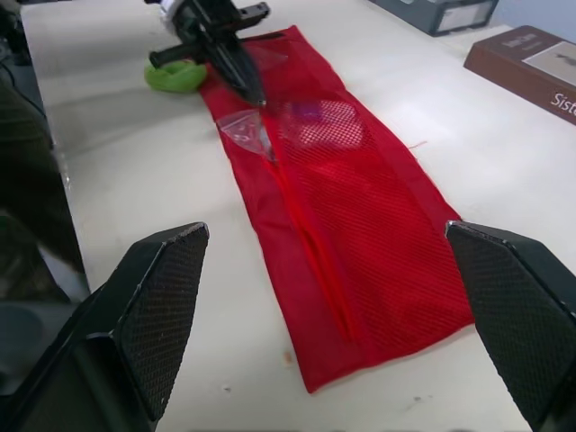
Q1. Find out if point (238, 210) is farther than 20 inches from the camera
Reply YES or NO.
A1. NO

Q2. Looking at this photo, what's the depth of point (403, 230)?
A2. 0.295 meters

